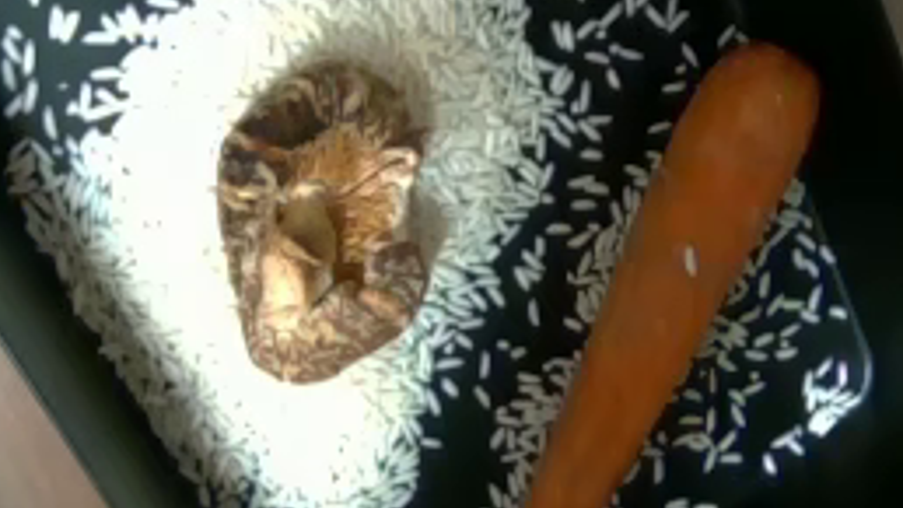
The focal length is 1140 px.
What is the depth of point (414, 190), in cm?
25.3
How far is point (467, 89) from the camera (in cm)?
25.5
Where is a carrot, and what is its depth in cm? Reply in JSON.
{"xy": [747, 120], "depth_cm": 25.1}
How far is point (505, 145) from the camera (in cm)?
26.1
